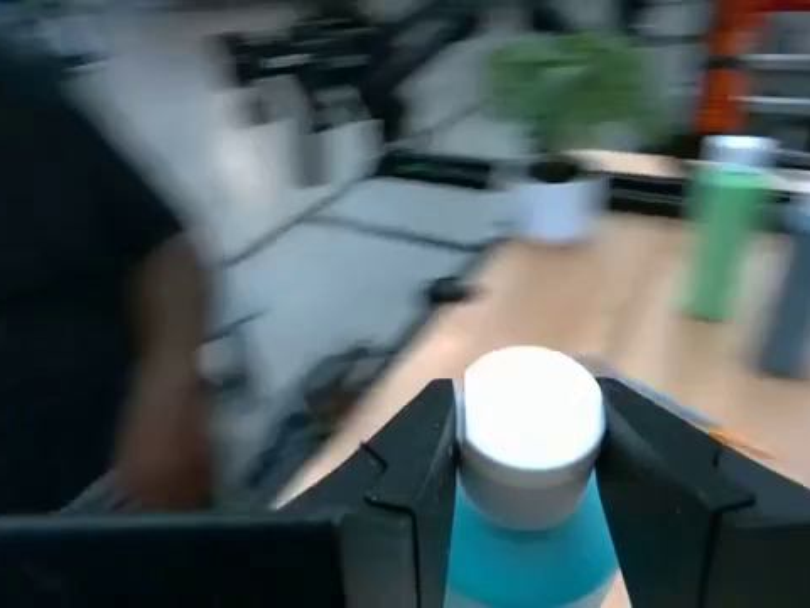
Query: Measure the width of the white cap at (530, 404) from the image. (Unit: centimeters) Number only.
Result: 2.4
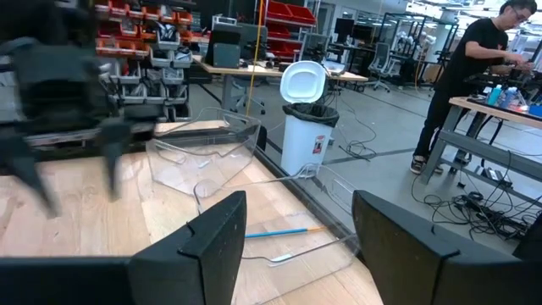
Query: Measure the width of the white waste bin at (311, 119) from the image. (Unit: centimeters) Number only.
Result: 37.6
